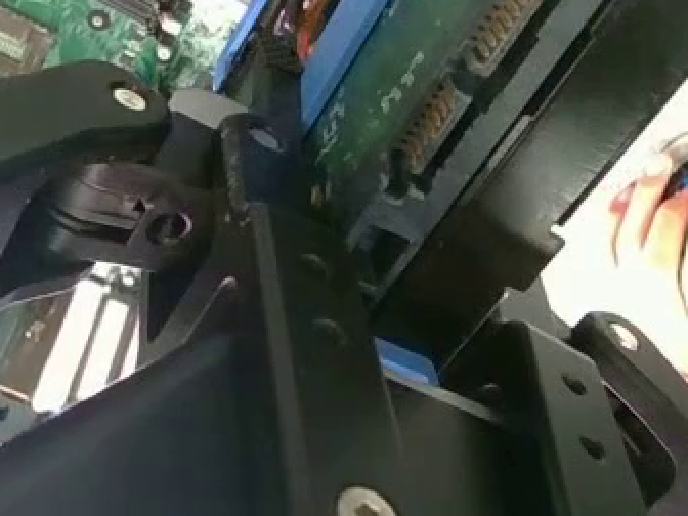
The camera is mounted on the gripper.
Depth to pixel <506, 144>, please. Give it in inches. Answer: The range from the camera to pixel <506, 144> is 4 inches.
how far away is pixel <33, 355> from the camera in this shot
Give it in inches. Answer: Pixel <33, 355> appears at a camera distance of 19 inches.
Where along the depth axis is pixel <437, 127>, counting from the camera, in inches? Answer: Judging by eye, pixel <437, 127> is 4 inches from the camera.
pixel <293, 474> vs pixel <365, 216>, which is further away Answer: Between pixel <293, 474> and pixel <365, 216>, the more distant from the lens is pixel <365, 216>.
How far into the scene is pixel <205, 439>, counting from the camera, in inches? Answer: Pixel <205, 439> lies at roughly 3 inches from the camera.
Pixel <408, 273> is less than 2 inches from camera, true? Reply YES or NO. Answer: NO
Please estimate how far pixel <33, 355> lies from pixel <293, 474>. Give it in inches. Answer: The segment joining pixel <33, 355> and pixel <293, 474> has a length of 18 inches.
